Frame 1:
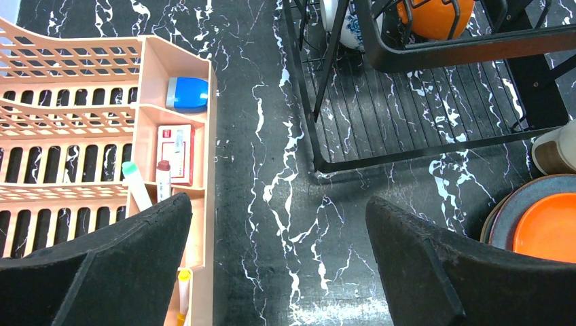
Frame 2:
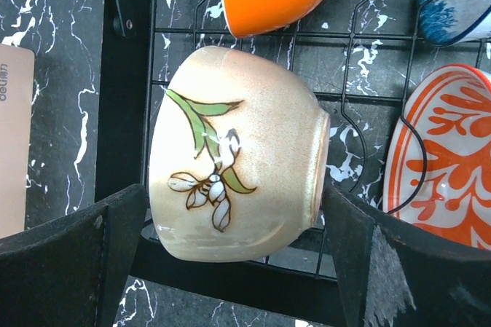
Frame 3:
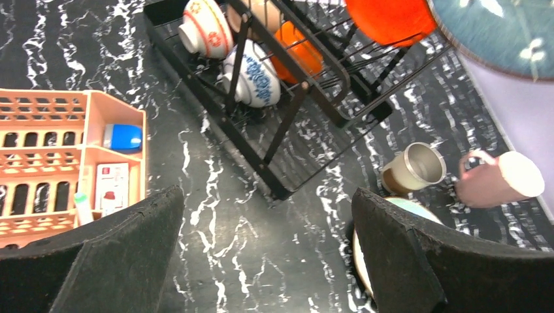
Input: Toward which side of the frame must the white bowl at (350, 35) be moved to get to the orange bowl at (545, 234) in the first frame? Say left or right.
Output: Right.
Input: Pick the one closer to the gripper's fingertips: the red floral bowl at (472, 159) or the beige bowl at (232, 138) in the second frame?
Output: The beige bowl.
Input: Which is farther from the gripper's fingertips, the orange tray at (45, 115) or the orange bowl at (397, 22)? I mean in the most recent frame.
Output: The orange tray.
